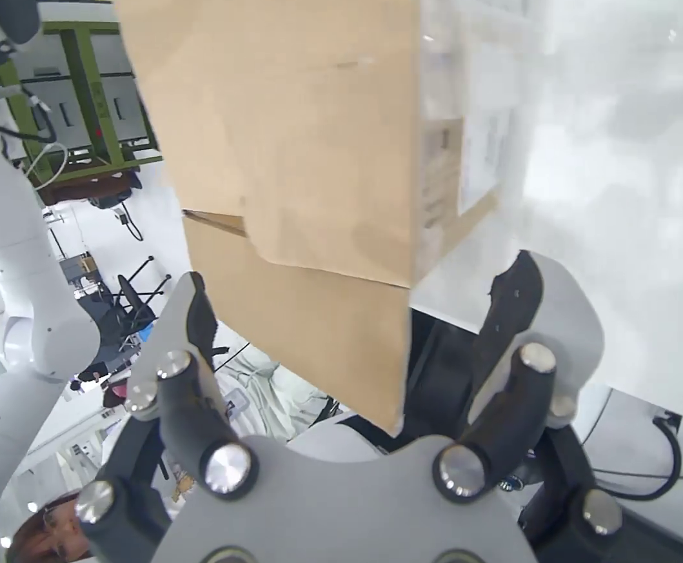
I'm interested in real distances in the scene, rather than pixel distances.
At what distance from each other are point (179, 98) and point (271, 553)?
11.98 inches

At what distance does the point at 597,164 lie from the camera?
0.211 m

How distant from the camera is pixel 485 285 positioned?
1.086 ft

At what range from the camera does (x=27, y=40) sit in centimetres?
24.9

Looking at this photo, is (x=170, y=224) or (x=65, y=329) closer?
(x=65, y=329)

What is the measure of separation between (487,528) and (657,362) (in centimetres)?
31.8

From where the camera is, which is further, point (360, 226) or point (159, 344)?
point (360, 226)

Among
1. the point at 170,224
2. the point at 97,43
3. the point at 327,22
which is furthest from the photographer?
the point at 170,224

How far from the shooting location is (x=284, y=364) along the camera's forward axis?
0.311 metres

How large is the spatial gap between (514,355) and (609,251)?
245mm

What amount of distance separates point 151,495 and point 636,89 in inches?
12.51

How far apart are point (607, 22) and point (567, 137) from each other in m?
0.076

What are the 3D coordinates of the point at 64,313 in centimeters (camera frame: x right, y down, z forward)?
(-40.4, 4.7, 44.7)

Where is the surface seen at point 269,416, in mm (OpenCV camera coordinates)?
(-219, 402, 943)

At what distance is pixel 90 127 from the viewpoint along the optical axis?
1500 mm

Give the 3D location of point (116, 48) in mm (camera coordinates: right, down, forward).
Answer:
(-1140, -1166, 1422)

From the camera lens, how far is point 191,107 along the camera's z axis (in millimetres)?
243

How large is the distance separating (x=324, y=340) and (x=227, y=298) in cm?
15.0

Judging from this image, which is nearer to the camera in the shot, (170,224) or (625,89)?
(625,89)

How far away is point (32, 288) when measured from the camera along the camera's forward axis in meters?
0.412

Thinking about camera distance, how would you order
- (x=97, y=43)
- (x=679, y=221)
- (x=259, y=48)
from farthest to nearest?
(x=97, y=43), (x=679, y=221), (x=259, y=48)

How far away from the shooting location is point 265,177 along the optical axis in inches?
8.04

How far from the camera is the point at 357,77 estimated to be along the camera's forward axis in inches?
5.16
